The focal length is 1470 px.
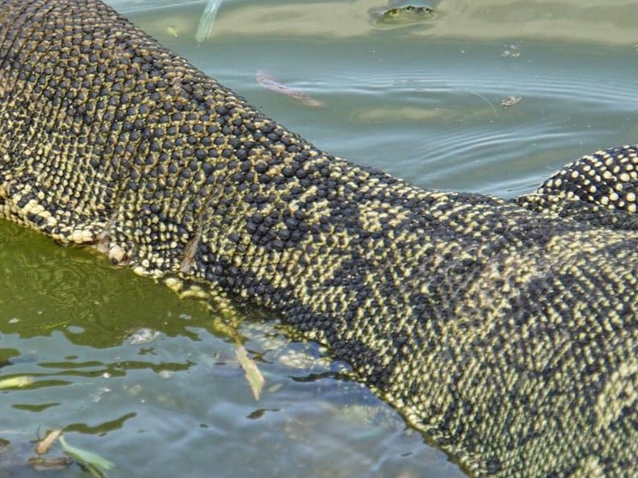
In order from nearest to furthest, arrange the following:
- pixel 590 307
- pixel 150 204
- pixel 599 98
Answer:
pixel 590 307, pixel 150 204, pixel 599 98

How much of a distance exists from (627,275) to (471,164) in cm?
230

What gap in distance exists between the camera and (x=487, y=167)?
6949 mm

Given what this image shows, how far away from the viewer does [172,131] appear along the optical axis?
5538 millimetres

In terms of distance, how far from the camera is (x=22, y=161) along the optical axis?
19.1ft

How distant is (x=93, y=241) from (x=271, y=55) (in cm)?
228

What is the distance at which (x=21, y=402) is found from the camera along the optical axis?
16.8ft

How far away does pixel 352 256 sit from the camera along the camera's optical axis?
519 centimetres

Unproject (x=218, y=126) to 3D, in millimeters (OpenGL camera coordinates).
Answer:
(-376, 420, -5515)

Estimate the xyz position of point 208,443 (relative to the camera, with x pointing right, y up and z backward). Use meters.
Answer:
(-0.37, -0.69, -4.94)

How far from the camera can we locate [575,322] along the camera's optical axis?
15.3 feet

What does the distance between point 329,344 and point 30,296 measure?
1.36 m

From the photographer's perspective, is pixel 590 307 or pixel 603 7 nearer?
pixel 590 307

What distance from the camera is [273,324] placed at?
533 centimetres

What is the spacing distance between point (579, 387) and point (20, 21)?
2.68 m

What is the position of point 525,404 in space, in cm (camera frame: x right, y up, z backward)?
(63, -51, -464)

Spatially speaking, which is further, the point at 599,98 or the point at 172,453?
the point at 599,98

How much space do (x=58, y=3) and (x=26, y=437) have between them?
6.24 feet

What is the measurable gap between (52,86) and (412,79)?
243 centimetres

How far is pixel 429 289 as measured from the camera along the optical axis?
16.3ft

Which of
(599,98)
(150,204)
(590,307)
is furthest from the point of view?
(599,98)

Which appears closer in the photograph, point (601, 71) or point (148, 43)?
point (148, 43)

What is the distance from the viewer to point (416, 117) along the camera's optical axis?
733 centimetres
